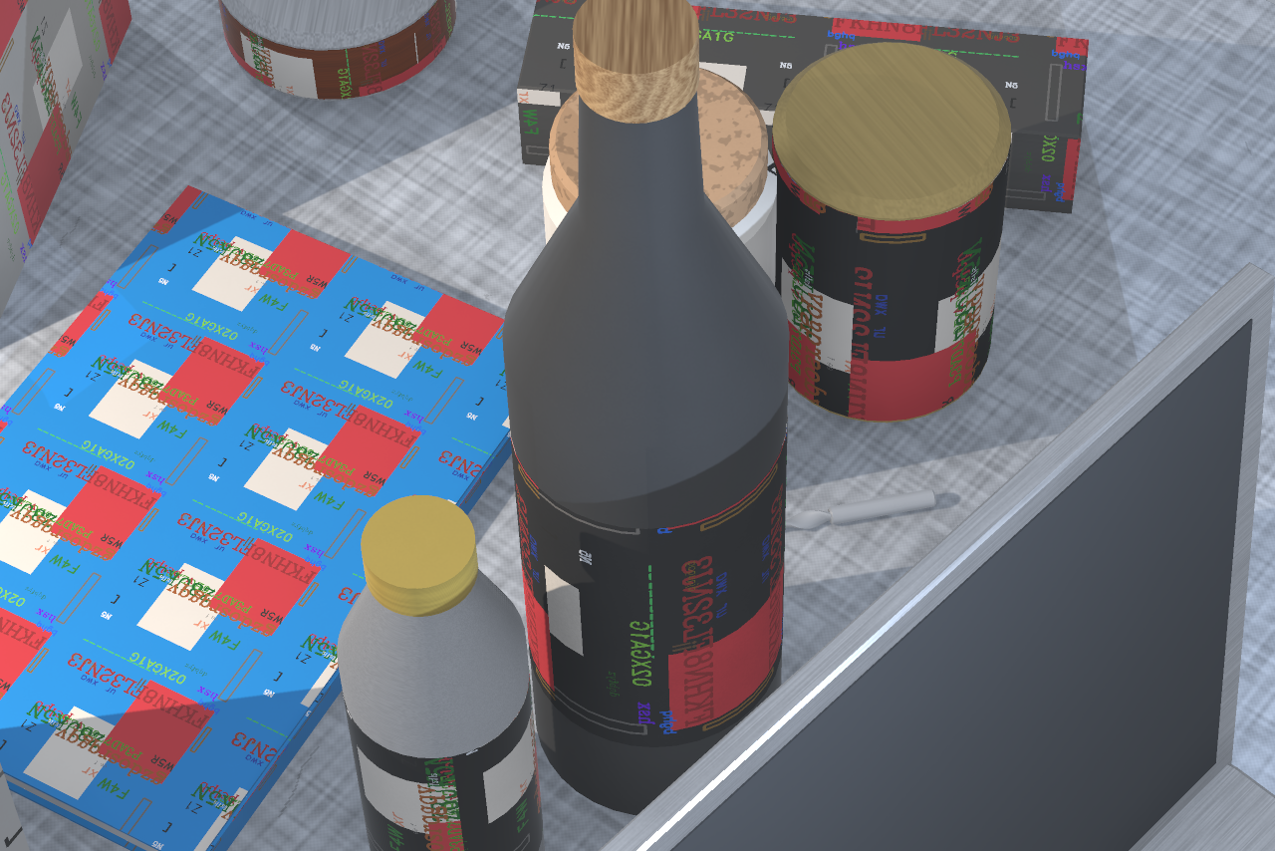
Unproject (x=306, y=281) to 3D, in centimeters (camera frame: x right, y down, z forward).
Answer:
(-11.2, -4.9, 111.3)

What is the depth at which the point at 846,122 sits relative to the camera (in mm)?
1018

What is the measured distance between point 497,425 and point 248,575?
0.317 feet

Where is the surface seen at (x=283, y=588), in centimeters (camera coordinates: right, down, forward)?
(-11.2, 5.1, 103.7)

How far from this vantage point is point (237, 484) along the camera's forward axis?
3.485 feet

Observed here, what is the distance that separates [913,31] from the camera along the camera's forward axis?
1.14 metres

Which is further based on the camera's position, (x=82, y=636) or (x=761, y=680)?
(x=82, y=636)

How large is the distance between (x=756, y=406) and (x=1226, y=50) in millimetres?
396

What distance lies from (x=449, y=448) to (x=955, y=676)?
0.30m

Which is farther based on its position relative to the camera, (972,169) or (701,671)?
(972,169)

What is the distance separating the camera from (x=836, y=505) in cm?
105.9

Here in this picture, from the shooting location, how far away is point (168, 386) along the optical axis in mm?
1087

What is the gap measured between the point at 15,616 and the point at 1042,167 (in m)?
0.38

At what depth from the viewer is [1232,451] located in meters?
0.87

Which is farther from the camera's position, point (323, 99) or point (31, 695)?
point (323, 99)

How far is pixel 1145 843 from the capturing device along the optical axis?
3.187ft

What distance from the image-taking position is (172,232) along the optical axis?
112.8cm
